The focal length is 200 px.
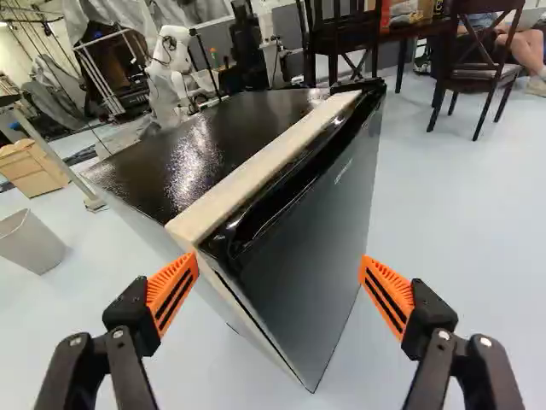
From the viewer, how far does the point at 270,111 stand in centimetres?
41.7

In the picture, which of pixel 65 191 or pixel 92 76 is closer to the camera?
pixel 65 191

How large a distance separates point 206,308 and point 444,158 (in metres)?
1.831

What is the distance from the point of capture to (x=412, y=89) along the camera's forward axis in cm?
265.5

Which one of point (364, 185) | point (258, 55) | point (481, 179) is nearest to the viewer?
point (364, 185)

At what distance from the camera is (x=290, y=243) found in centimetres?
24.9

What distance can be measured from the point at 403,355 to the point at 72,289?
1.792m

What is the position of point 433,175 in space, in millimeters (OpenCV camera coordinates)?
(1016, -253, 1355)

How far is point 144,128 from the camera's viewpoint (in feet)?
11.747

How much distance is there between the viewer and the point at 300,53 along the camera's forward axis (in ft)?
8.820

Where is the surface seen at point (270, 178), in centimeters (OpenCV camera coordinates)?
(-1.4, -4.1, 23.6)

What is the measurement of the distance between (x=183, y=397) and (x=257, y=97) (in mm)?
1030

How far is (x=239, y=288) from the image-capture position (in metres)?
0.206

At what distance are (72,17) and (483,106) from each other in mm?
5933

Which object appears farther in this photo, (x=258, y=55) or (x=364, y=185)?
(x=258, y=55)

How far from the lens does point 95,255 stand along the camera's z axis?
1416mm

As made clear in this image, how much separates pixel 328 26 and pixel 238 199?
2100 mm

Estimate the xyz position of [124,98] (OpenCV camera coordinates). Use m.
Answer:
(-3.534, -2.581, 4.507)

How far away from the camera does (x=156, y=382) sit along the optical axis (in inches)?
30.57

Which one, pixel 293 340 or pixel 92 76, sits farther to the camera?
pixel 92 76

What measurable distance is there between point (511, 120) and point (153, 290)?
2.705 meters

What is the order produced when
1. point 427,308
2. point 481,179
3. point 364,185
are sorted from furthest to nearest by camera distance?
point 481,179 → point 364,185 → point 427,308

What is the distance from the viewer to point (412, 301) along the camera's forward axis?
12.2cm
